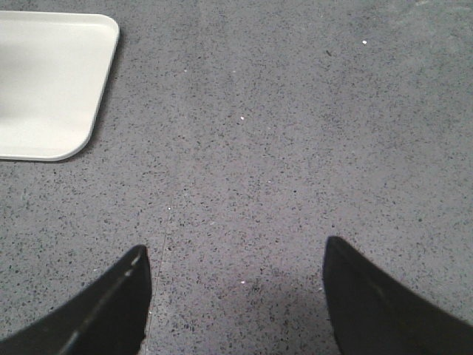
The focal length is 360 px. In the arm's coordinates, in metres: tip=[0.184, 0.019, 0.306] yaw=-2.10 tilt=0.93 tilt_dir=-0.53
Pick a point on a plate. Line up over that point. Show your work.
Plate: pixel (56, 55)
Spot straight below the gripper: (246, 349)
Gap right in the picture ~ -0.219 m
Gap up in the picture ~ 0.323 m
Picture right, in the arm's axes = (cos(yaw), sin(yaw)) = (cos(-2.10), sin(-2.10)) = (-0.505, -0.863)
Picture up, in the arm's axes = (-sin(yaw), cos(yaw)) = (0.863, -0.505)
Move = gap right * picture right + gap up * picture up = -0.219 * (-0.505, -0.863) + 0.323 * (0.863, -0.505) = (0.389, 0.026) m
Goal = tip + move = (0.184, 0.019) + (0.389, 0.026) = (0.573, 0.045) m
Distance to move = sqrt(0.389**2 + 0.026**2) = 0.390 m
Lined up before the move (within 0.02 m)? 0.390 >= 0.02, so no
